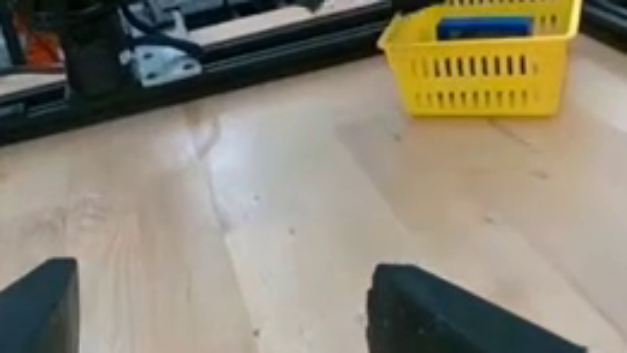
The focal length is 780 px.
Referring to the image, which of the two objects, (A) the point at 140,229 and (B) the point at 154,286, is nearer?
(B) the point at 154,286

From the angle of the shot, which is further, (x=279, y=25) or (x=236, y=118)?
(x=279, y=25)

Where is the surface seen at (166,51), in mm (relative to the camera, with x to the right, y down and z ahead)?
(-125, -106, 648)

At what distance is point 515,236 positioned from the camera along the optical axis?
413 mm

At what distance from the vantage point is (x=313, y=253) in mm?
419

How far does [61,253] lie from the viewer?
44.7cm

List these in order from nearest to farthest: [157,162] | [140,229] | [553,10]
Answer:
1. [140,229]
2. [157,162]
3. [553,10]

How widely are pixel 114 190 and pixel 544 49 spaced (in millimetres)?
281

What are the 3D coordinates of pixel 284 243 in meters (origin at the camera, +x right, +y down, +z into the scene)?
(-0.018, 0.036, 0.429)

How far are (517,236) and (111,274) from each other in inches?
8.27

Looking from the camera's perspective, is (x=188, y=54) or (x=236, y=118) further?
(x=188, y=54)

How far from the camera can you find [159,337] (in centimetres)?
36.9

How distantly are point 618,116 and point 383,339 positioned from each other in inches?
17.38

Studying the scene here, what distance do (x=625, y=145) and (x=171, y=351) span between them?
0.923 ft

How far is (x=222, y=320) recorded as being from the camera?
37.6 cm

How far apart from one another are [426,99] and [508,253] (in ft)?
0.525

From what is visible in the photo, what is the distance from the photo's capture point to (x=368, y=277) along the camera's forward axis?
15.56 inches

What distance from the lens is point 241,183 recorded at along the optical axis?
0.495 m

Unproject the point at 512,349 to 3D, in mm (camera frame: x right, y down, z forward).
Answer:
(19, 17, 82)

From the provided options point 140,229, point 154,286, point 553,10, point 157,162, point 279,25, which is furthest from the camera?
point 279,25

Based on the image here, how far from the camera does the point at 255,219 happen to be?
1.494ft

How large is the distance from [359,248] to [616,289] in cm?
11.6

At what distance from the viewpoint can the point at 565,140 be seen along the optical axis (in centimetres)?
49.0
